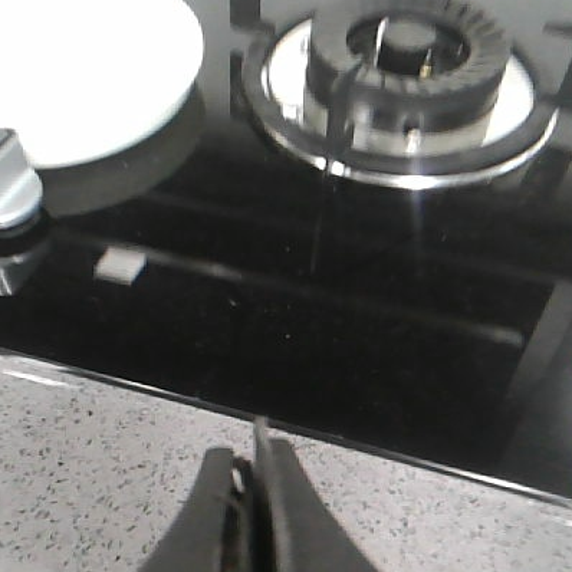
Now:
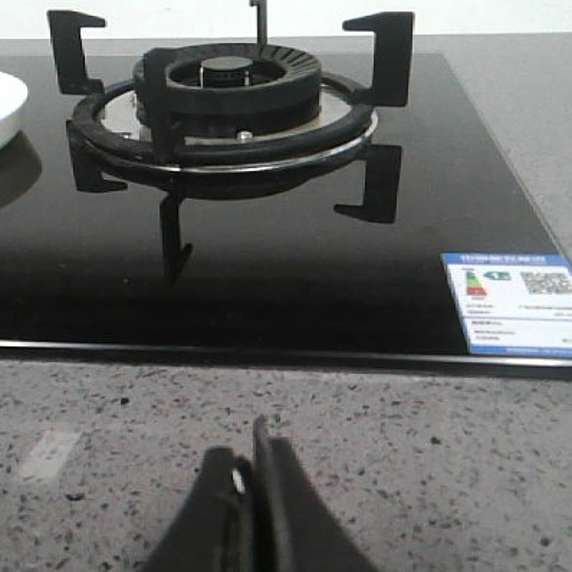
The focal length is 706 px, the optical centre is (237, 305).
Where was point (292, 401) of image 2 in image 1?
[419, 506]
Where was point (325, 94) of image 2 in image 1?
[506, 70]
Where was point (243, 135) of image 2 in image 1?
[412, 134]
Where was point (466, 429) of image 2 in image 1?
[562, 570]
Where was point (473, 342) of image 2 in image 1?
out of view
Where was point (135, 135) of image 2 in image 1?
[301, 113]
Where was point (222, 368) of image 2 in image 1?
[363, 454]
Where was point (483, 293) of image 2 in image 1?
out of view
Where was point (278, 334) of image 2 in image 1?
[416, 430]
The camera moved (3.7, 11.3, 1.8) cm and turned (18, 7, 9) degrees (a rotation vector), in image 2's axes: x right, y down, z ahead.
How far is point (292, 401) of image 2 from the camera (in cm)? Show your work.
Match in image 1: (419, 506)
Lens distortion: small
Without the rotation = (419, 506) rotated by (-18, -7, -9) degrees = (400, 738)
Shift in y = 738 - 401 = 337 px
Pixels from centre = 738 - 305 = 433 px
Depth = (focal length * move down - pixels from centre * move ahead) / shift = (706 * 11.3 - 433 * 1.8) / 337 = (7977.8 - 779.4) / 337 = 7198.4 / 337 = 21.4 cm
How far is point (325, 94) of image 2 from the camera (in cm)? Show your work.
Match in image 1: (506, 70)
Lens distortion: small
Without the rotation = (506, 70) rotated by (-18, -7, -9) degrees = (379, 275)
Shift in y = 275 - 94 = 181 px
Pixels from centre = 275 - 305 = -30 px
Depth = (focal length * move down - pixels from centre * move ahead) / shift = (706 * 11.3 - (-30) * 1.8) / 181 = (7977.8 - (-54)) / 181 = 8031.8 / 181 = 44.4 cm
